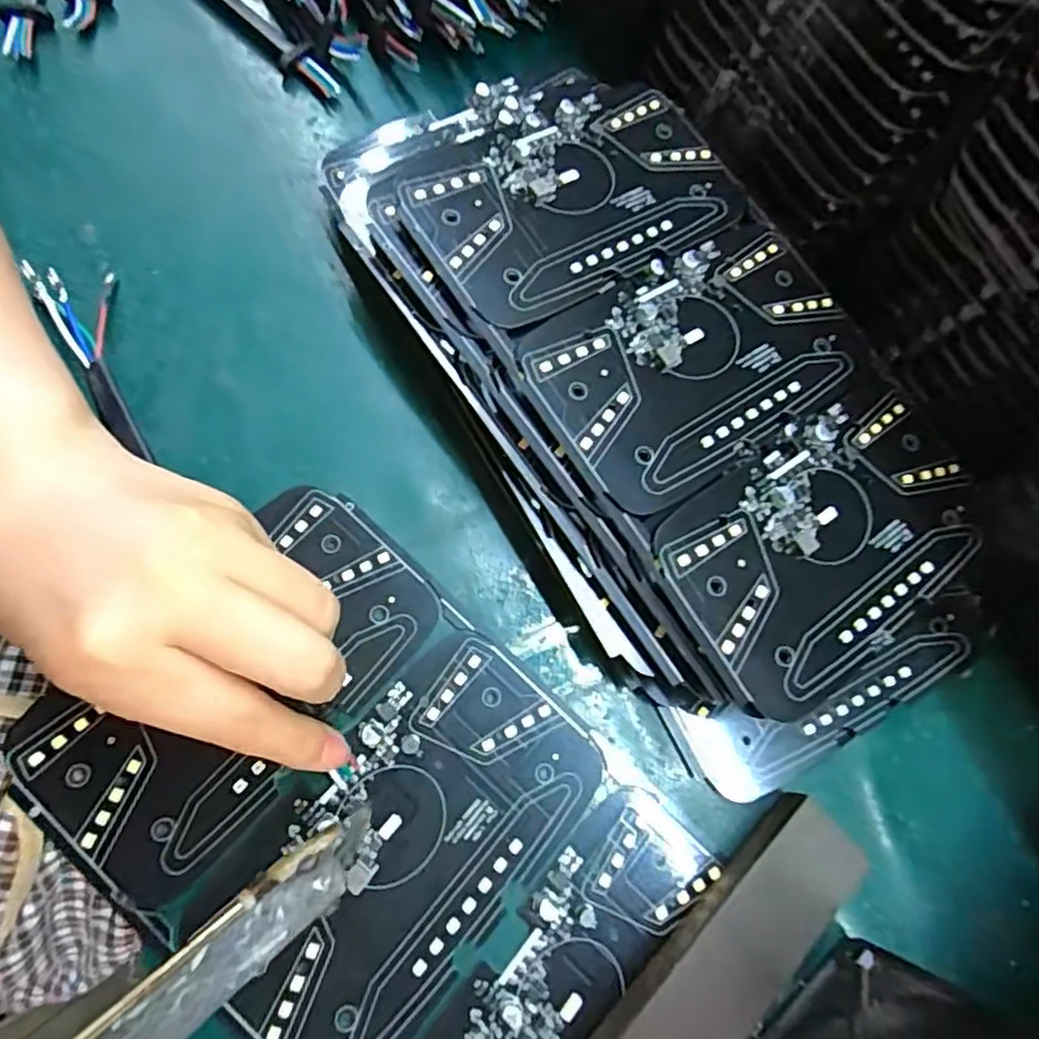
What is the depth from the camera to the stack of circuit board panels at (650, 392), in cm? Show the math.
Opposite edges: (474, 87), (886, 711)
Actual span parallel to the image plane ≈ 28.6 cm
Span in the image = √((886 - 474)² + (711 - 87)²) = 748 px
Focal length ≈ 640 px
Distance = focal length · actual span / span in the image = 640 · 28.6 / 748 = 24.5 cm
